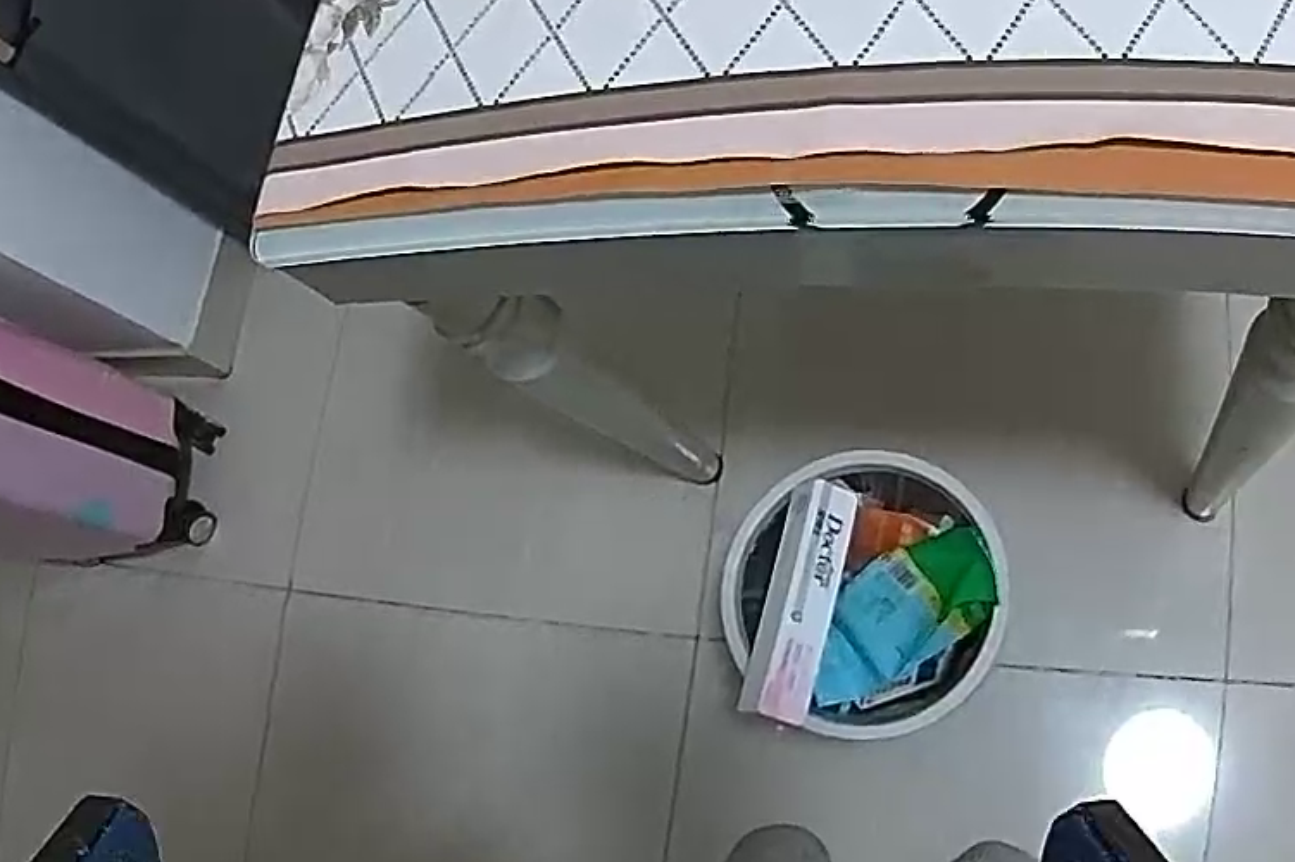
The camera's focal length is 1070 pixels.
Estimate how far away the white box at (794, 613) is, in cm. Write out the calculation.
Real size ≈ 21.0 cm
Opposite edges: (768, 718), (829, 479)
Apparent size = sqrt((829 - 768)^2 + (718 - 479)^2) = 247 px
Depth = focal length * real size / apparent size = 1070 * 21.0 / 247 = 91.0 cm
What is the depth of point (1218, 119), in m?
0.401
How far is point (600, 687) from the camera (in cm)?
121.3
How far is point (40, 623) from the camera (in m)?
1.603
